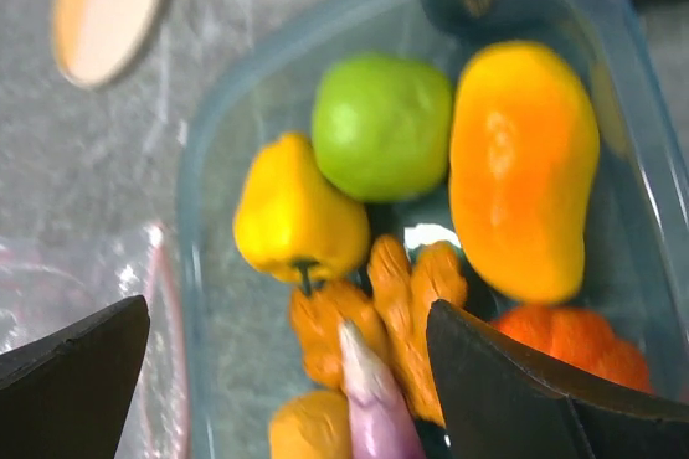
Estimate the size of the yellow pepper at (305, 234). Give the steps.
Actual span ≈ 8.6 cm
Edges: (250, 168), (340, 276)
Span in the image = √((340 − 250)² + (276 − 168)²) = 141 px
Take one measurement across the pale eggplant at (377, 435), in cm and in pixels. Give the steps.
Actual span ≈ 3.2 cm
Edges: (351, 438), (414, 433)
Span in the image = √((414 − 351)² + (438 − 433)²) = 63 px
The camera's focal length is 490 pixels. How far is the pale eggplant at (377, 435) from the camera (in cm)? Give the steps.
Distance = focal length × actual span / span in the image = 490 × 3.2 / 63 = 24.9 cm
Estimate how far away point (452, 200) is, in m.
0.24
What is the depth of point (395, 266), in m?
0.26
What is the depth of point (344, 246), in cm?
27.7
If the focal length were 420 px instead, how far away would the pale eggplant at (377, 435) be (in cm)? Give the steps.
Distance = focal length × actual span / span in the image = 420 × 3.2 / 63 = 21.3 cm
